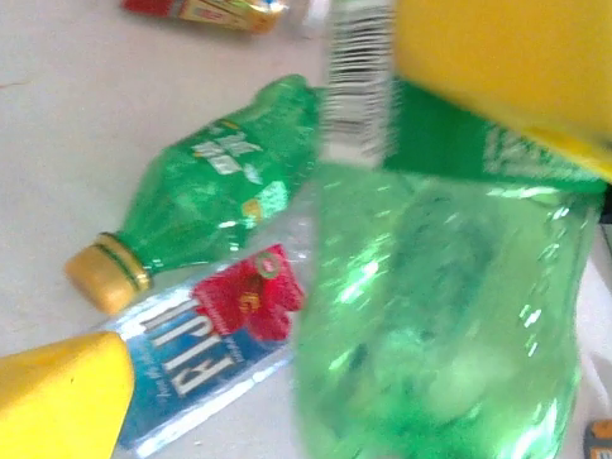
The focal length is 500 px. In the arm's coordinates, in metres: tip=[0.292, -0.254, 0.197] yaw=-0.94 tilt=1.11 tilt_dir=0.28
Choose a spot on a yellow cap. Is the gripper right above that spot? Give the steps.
Yellow cap: pixel (104, 269)
Spot straight below the gripper: (186, 416)
Offset right in the picture ≈ -0.040 m
Offset up in the picture ≈ 0.053 m
Picture right, in the arm's axes = (cos(yaw), sin(yaw)) = (cos(-0.94), sin(-0.94)) = (0.590, -0.808)
Picture up, in the arm's axes = (-sin(yaw), cos(yaw)) = (0.808, 0.590)
Move = offset right · picture right + offset up · picture up = -0.040 · (0.590, -0.808) + 0.053 · (0.808, 0.590) = (0.019, 0.064) m
Target = tip + move = (0.292, -0.254) + (0.019, 0.064) = (0.311, -0.190) m
Length of the move = √(0.019² + 0.064²) = 0.067 m
Lined up (within 0.02 m)? 0.067 ≥ 0.02, so no
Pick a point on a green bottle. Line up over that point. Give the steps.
Green bottle: pixel (224, 178)
Spot straight below the gripper: (186, 416)
Offset right in the picture ≈ -0.003 m
Offset up in the picture ≈ 0.098 m
Picture right, in the arm's axes = (cos(yaw), sin(yaw)) = (cos(-0.94), sin(-0.94)) = (0.590, -0.808)
Picture up, in the arm's axes = (-sin(yaw), cos(yaw)) = (0.808, 0.590)
Move = offset right · picture right + offset up · picture up = -0.003 · (0.590, -0.808) + 0.098 · (0.808, 0.590) = (0.077, 0.060) m
Target = tip + move = (0.292, -0.254) + (0.077, 0.060) = (0.369, -0.194) m
Length of the move = √(0.077² + 0.060²) = 0.098 m
Lined up before the move (within 0.02 m)? 0.098 ≥ 0.02, so no
